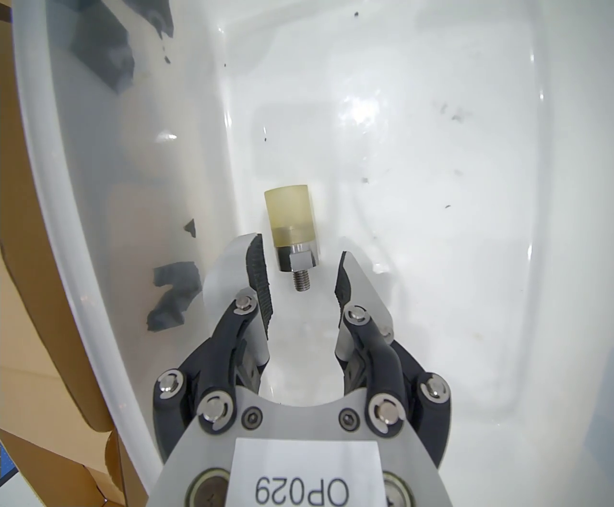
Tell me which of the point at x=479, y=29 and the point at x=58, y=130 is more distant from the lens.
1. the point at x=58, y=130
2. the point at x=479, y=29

2

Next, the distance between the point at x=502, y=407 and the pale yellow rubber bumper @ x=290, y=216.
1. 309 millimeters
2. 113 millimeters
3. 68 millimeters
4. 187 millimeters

4

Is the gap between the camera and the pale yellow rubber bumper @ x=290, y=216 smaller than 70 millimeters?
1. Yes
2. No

2

